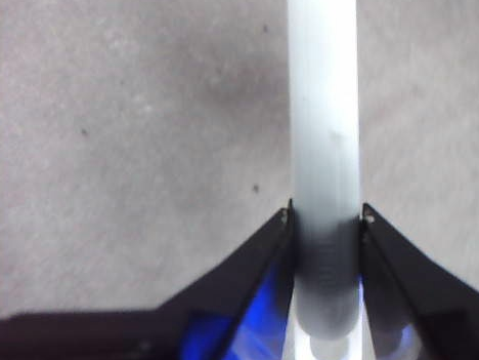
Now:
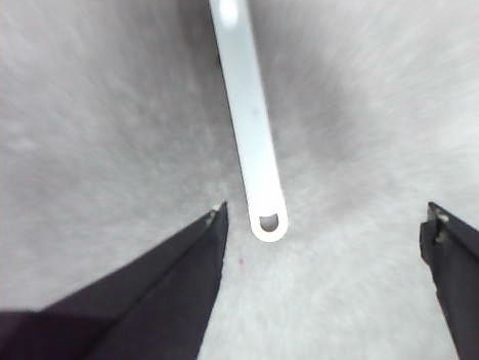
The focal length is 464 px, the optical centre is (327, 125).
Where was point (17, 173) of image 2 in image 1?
[145, 129]
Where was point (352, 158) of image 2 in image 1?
[380, 75]
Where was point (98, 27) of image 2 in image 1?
[177, 21]
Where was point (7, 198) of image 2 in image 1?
[142, 146]
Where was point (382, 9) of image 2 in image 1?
out of view
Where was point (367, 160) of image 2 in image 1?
[393, 74]
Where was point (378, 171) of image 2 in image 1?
[403, 81]
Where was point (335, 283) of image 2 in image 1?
[387, 168]
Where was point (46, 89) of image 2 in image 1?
[152, 70]
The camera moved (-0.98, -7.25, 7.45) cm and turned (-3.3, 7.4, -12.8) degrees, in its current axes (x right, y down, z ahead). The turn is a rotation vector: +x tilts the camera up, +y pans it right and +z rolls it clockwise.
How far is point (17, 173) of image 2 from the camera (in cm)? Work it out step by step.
In image 1: (145, 129)
Lens distortion: small
Without the rotation = (145, 129) rotated by (3.3, -7.4, 12.8) degrees = (78, 52)
Disparity in y = 52 − 173 = -121 px
Pixels from centre = 52 − 125 = -73 px
Depth = (focal length × move down − pixels from centre × move ahead) ÷ disparity = (464 × (-7.25) − (-73) × 7.45) ÷ (-121) = (-3364 − (-543.85)) ÷ (-121) = -2820.15 ÷ (-121) = 23.3 cm
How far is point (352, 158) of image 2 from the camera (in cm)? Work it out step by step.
In image 1: (380, 75)
Lens distortion: small
Without the rotation = (380, 75) rotated by (3.3, -7.4, 12.8) degrees = (333, 55)
Disparity in y = 55 − 158 = -103 px
Pixels from centre = 55 − 125 = -70 px
Depth = (focal length × move down − pixels from centre × move ahead) ÷ disparity = (464 × (-7.25) − (-70) × 7.45) ÷ (-103) = (-3364 − (-521.5)) ÷ (-103) = -2842.5 ÷ (-103) = 27.6 cm
